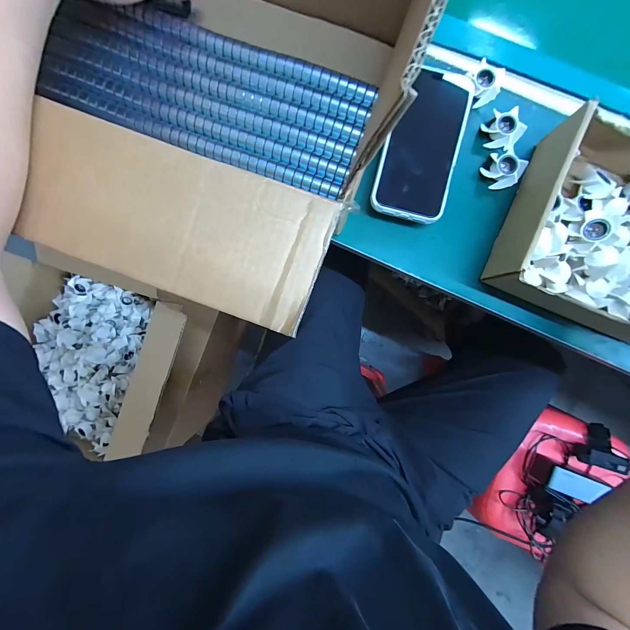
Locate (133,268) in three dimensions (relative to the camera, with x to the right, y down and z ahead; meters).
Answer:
(-0.154, -0.039, 0.242)

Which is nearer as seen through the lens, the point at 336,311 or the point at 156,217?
the point at 156,217

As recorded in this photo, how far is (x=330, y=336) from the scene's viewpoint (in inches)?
18.74

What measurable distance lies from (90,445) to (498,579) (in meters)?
1.35

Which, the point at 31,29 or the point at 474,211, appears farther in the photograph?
the point at 474,211

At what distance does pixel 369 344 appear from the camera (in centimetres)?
106.5

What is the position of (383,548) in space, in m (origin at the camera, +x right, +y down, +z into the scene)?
(0.064, 0.217, 0.265)

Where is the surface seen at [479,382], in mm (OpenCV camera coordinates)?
(293, 120, 506)

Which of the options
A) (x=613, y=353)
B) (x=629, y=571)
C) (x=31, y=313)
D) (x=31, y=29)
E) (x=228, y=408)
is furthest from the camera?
(x=31, y=313)

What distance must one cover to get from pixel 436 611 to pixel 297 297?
0.27 metres

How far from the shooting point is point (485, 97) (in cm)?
34.2

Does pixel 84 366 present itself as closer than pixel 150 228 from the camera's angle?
No

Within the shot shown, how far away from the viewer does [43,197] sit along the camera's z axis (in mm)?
237

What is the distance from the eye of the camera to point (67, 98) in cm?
31.5

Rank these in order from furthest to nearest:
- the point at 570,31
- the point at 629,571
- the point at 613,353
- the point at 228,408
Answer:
1. the point at 570,31
2. the point at 228,408
3. the point at 613,353
4. the point at 629,571

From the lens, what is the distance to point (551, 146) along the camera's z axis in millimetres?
315

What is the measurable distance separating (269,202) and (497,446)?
21.88 inches

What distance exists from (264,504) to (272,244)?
23.5 centimetres

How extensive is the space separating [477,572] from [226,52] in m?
1.54

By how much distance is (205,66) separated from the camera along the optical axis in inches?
12.72

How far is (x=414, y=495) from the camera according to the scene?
0.44 meters

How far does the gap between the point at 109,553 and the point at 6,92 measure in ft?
1.04

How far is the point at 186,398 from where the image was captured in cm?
71.4
